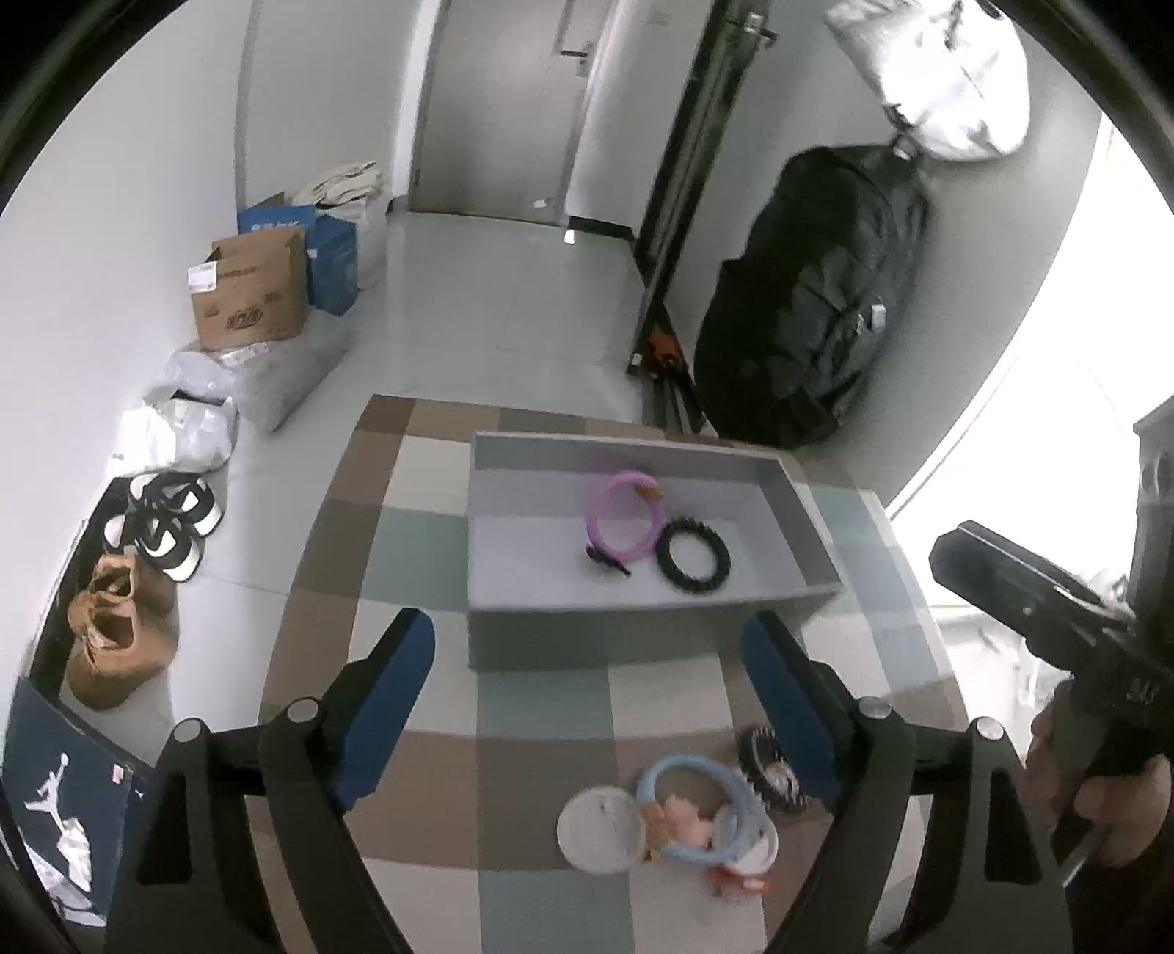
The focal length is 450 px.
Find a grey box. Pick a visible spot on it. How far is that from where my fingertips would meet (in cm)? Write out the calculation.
Where the fingertips would meet: pixel (584, 618), depth ~ 13.1 cm
Grey box: pixel (544, 607), depth ~ 15.9 cm
Ahead = object depth - fingertip depth = 15.9 - 13.1 = 2.8 cm
Right of the fingertips ~ -1.5 cm
Down from the fingertips ~ 0.4 cm
Distance = sqrt(ahead**2 + right**2 + down**2) = sqrt(2.8**2 + (-1.5)**2 + 0.4**2) = 3.2 cm
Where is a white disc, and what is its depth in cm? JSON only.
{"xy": [601, 826], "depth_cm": 15.8}
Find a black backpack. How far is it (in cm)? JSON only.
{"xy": [800, 312], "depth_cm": 43.9}
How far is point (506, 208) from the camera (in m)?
2.007
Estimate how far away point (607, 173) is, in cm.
187.9
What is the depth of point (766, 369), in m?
0.512
